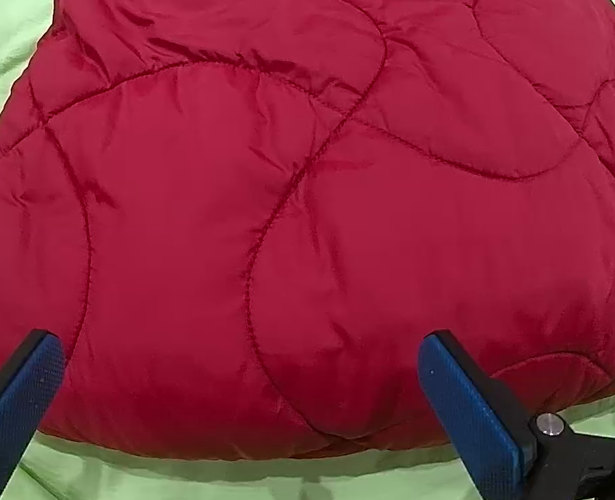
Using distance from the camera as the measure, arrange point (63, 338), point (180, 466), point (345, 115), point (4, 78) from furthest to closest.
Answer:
point (4, 78)
point (180, 466)
point (345, 115)
point (63, 338)

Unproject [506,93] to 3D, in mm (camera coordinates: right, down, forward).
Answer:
(101, -73, 181)

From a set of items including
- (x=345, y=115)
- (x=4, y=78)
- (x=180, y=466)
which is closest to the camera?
(x=345, y=115)

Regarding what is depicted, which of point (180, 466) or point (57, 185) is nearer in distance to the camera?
point (57, 185)

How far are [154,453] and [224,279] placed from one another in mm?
82

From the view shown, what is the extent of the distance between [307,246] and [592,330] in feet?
0.416

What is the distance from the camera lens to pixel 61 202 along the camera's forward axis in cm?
14.6

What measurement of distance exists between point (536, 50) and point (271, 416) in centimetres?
22.9

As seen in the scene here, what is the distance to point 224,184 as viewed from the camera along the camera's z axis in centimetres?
15.2

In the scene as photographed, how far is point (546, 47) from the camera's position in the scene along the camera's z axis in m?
0.199

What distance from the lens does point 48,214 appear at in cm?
14.5

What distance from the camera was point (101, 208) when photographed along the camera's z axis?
14.4 cm

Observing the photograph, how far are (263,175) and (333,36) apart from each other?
87 millimetres

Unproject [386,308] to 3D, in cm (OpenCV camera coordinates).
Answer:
(2.7, 2.0, 14.0)

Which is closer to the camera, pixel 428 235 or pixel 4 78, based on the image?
pixel 428 235

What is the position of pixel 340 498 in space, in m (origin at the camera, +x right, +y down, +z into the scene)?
(0.022, 0.129, 0.193)

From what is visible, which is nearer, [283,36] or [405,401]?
[405,401]

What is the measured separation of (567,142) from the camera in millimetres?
174

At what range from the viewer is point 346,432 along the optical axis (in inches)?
5.67

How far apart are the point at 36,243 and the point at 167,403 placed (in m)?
0.081

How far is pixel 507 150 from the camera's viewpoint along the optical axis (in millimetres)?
167

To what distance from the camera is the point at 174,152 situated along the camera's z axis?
0.154 metres

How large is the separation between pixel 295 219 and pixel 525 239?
0.299 feet
